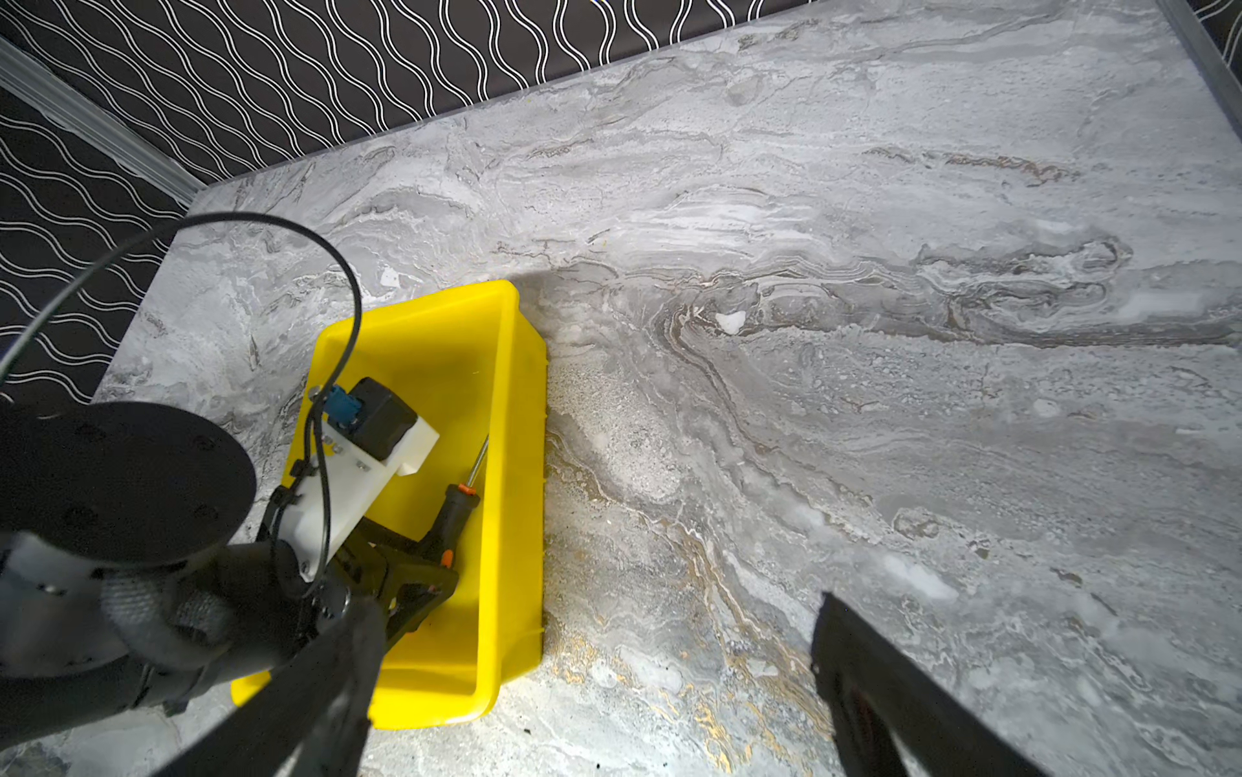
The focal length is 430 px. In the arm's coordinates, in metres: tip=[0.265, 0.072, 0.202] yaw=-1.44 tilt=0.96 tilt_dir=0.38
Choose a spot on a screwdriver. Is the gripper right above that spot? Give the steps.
Screwdriver: pixel (437, 546)
Spot straight below the gripper: (703, 610)
Error right in the image: about -0.173 m
Error up in the image: about 0.037 m
Image right, in the arm's axes = (cos(yaw), sin(yaw)) = (cos(-1.44), sin(-1.44)) = (0.130, -0.991)
Image up, in the arm's axes = (-sin(yaw), cos(yaw)) = (0.991, 0.130)
Move = error right * image right + error up * image up = -0.173 * (0.130, -0.991) + 0.037 * (0.991, 0.130) = (0.014, 0.176) m
New position = tip + move = (0.265, 0.072) + (0.014, 0.176) = (0.279, 0.248) m
Length of the move = sqrt(0.014^2 + 0.176^2) = 0.177 m
Lined up (within 0.02 m)? 0.177 >= 0.02, so no
